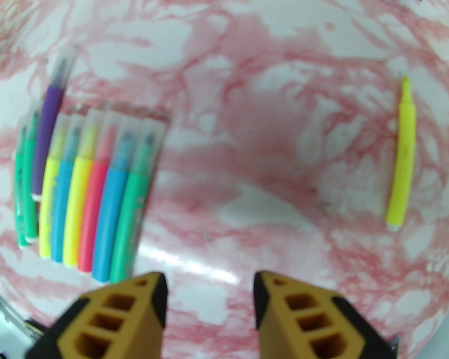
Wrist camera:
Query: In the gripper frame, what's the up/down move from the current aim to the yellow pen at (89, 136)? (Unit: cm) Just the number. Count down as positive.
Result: -3.8
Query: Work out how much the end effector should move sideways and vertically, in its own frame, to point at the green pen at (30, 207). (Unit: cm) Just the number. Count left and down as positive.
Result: 16.6, 2.0
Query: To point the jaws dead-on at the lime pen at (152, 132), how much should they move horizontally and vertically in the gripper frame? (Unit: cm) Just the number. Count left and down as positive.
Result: 4.0, -3.8
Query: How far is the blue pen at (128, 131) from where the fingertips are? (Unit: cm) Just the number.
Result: 11.0
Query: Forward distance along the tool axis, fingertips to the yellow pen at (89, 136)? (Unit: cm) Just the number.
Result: 8.4
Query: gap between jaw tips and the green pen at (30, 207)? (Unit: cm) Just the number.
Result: 18.2
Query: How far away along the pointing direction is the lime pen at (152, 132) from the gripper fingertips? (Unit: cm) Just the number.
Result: 8.6
